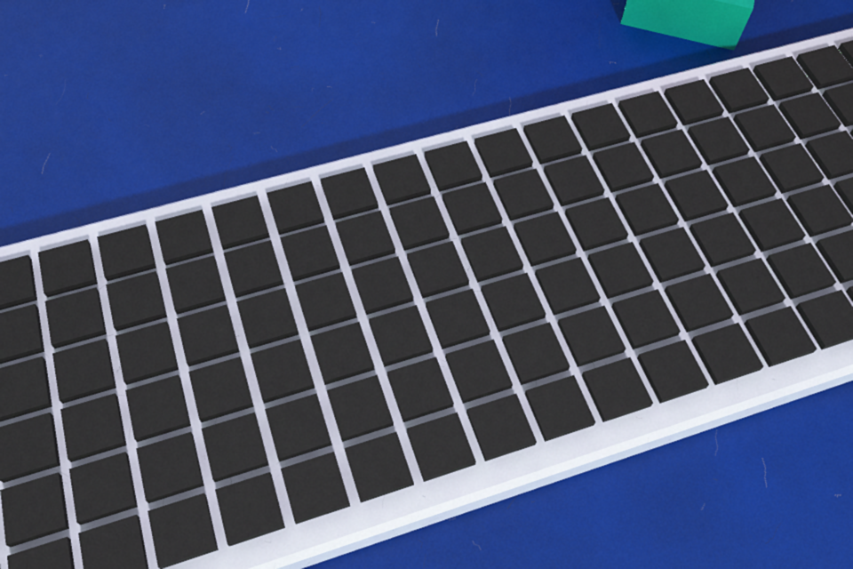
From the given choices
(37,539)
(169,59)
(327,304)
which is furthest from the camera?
(169,59)

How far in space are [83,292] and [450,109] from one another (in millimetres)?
151

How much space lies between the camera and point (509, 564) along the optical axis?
249 mm

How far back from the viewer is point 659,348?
0.871 feet

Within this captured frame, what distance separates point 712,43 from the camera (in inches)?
13.82

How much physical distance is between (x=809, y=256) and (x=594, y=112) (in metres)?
0.089

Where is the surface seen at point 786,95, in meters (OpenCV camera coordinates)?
(0.135, -0.071, 0.319)

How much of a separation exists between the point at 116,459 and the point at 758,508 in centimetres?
19.1

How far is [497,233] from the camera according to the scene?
0.935 feet

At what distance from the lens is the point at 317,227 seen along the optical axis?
0.288 meters

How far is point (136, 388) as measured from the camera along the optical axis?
255 millimetres

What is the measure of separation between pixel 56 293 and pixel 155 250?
0.034 meters

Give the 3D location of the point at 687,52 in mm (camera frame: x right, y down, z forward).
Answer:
(107, -95, 350)

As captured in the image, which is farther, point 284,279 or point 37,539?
point 284,279

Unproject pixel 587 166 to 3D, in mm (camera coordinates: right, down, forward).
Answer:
(57, -41, 299)

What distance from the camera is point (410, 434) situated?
25.0cm

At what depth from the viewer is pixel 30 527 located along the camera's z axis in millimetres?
235

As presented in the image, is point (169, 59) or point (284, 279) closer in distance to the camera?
point (284, 279)

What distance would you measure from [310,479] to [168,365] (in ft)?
0.188

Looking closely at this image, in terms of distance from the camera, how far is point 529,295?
27.4cm

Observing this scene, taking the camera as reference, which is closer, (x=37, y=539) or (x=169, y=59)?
(x=37, y=539)

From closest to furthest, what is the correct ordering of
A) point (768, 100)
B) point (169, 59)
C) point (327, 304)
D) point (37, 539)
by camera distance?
point (37, 539), point (327, 304), point (768, 100), point (169, 59)

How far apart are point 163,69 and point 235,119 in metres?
0.040
